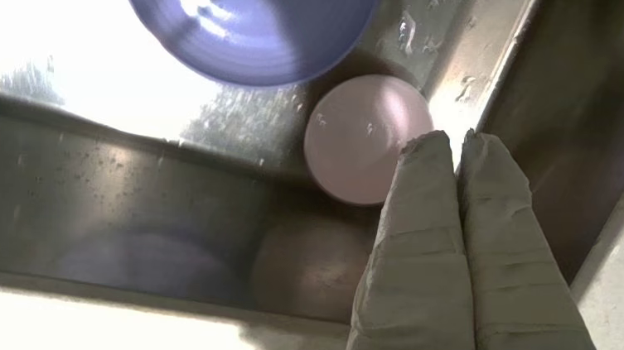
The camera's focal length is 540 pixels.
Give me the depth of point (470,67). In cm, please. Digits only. 49.5
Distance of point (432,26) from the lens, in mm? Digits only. 480
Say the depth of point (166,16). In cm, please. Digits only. 44.1
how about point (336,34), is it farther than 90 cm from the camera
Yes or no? no
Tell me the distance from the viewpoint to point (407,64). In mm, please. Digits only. 489
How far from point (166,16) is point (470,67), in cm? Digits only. 26.8
